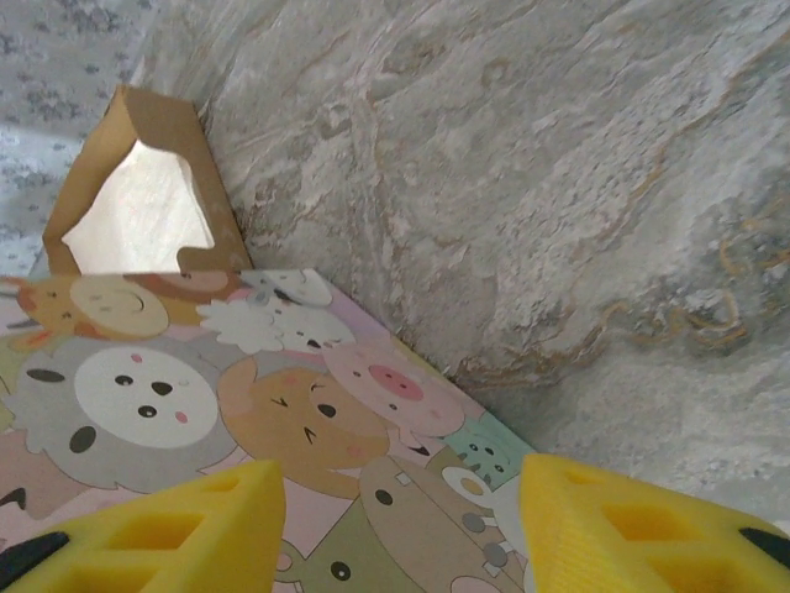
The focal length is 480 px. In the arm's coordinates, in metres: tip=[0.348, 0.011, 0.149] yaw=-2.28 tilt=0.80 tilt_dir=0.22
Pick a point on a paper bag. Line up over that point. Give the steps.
Paper bag: at (146, 126)
Spot straight below the gripper: (608, 380)
Error right in the picture ≈ -0.287 m
Error up in the picture ≈ 0.159 m
Picture right, in the arm's axes = (cos(yaw), sin(yaw)) = (cos(-2.28), sin(-2.28)) = (-0.651, -0.759)
Picture up, in the arm's axes = (-sin(yaw), cos(yaw)) = (0.759, -0.651)
Move = error right × picture right + error up × picture up = -0.287 × (-0.651, -0.759) + 0.159 × (0.759, -0.651) = (0.308, 0.114) m
New position = tip + move = (0.348, 0.011) + (0.308, 0.114) = (0.656, 0.125) m
Distance to move = √(0.308² + 0.114²) = 0.328 m
Lined up already (within 0.02 m)? 0.328 ≥ 0.02, so no
